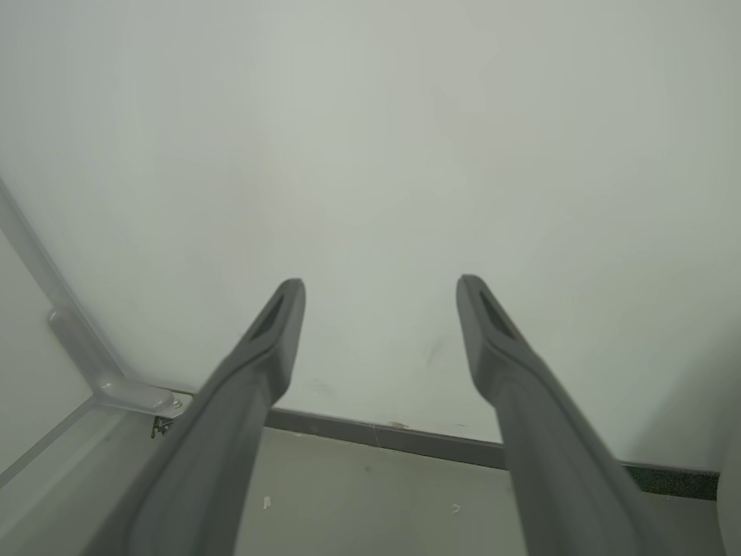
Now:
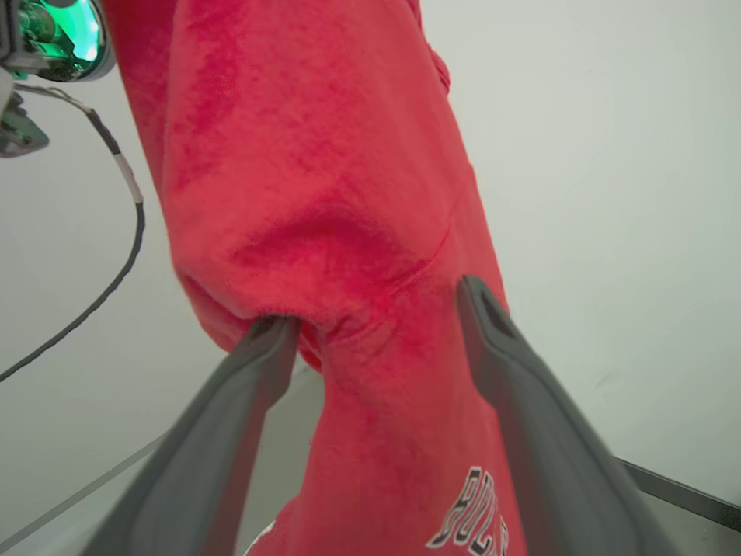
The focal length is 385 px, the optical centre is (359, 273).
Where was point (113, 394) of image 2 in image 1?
out of view
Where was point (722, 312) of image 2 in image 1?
[497, 186]
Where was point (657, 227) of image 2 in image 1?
[386, 83]
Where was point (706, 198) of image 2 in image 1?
[429, 15]
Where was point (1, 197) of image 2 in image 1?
out of view
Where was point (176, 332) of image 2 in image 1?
out of view
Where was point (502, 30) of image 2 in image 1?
out of view
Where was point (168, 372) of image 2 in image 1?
out of view
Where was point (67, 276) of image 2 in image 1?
out of view
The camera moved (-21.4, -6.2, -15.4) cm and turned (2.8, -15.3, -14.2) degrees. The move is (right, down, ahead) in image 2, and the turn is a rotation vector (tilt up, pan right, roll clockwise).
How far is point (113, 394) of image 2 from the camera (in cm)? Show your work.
In image 1: out of view, so can't triangulate
Estimated depth ≈ 59.6 cm
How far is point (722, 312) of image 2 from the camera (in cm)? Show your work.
In image 1: (497, 186)
Lens distortion: too large to triangulate
Estimated depth ≈ 42.5 cm
